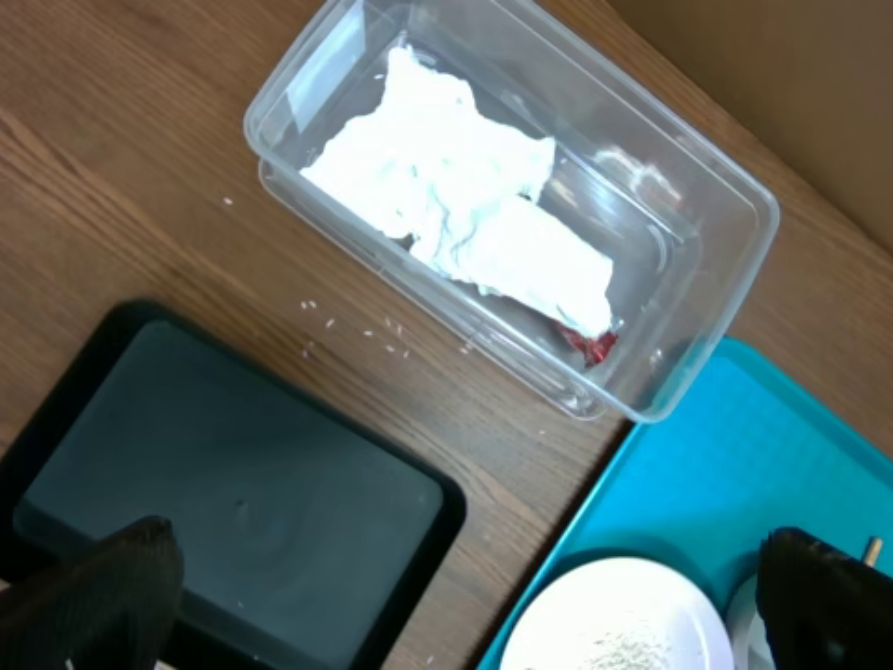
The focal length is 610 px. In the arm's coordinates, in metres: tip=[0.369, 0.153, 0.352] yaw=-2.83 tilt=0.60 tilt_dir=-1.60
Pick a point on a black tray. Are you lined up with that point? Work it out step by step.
Black tray: pixel (170, 434)
Going straight down, the gripper lands at: (364, 431)
Offset right in the picture ≈ -0.132 m
Offset up in the picture ≈ -0.004 m
Picture right, in the arm's axes = (cos(yaw), sin(yaw)) = (cos(-2.83), sin(-2.83)) = (-0.952, -0.307)
Picture up, in the arm's axes = (-sin(yaw), cos(yaw)) = (0.307, -0.952)
Move = offset right * picture right + offset up * picture up = -0.132 * (-0.952, -0.307) + (-0.004) * (0.307, -0.952) = (0.124, 0.044) m
Goal = tip + move = (0.369, 0.153) + (0.124, 0.044) = (0.493, 0.197) m
Distance to move = sqrt(0.124^2 + 0.044^2) = 0.132 m
Lined up (within 0.02 m)? 0.132 >= 0.02, so no
